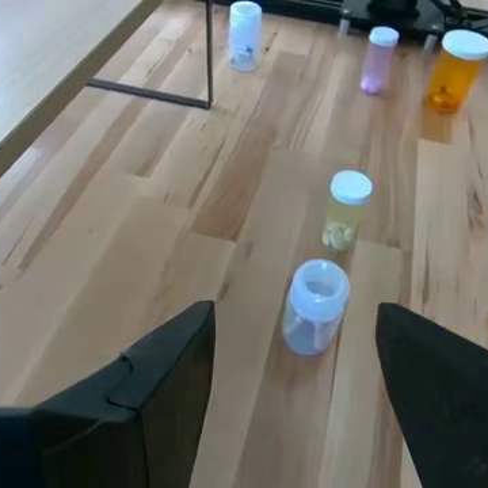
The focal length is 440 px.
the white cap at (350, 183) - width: 27 millimetres
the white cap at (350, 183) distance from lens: 293 millimetres
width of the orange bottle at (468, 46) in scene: 41 millimetres
